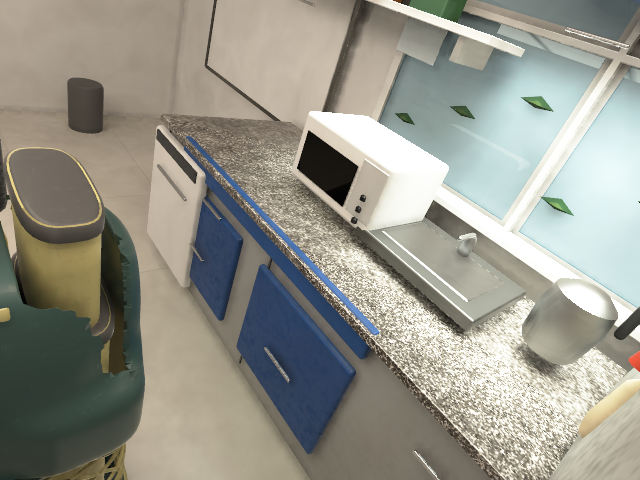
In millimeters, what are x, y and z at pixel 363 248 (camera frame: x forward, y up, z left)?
(1559, -33, -170)

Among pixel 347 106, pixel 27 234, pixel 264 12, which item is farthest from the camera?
pixel 264 12

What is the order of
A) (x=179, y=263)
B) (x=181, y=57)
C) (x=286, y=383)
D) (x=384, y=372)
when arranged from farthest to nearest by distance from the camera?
(x=181, y=57) → (x=179, y=263) → (x=286, y=383) → (x=384, y=372)

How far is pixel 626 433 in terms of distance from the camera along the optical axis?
0.688m

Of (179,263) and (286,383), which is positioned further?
(179,263)

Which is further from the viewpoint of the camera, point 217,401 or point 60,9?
point 60,9

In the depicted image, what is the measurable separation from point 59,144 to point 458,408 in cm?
334.3

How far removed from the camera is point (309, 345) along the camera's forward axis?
1.407m

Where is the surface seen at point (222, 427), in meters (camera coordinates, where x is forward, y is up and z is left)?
(1.649, -0.776, 0.404)

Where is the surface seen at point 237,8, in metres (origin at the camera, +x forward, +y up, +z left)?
(2.910, 1.692, 0.603)

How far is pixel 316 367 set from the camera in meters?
1.395

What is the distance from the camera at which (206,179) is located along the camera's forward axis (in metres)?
1.805

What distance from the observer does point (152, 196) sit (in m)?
2.274

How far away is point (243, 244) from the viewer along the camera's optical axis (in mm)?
1702

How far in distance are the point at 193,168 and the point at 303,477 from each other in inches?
54.99

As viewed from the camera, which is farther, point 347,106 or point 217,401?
point 347,106

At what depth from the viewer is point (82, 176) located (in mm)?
693

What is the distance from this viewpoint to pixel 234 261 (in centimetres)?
173.9

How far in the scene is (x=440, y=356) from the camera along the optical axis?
1.181 meters

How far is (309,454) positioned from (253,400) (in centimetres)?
37.0

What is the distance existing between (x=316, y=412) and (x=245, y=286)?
605 mm

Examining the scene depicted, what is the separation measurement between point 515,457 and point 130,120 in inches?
158.90

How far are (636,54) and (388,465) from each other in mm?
1573
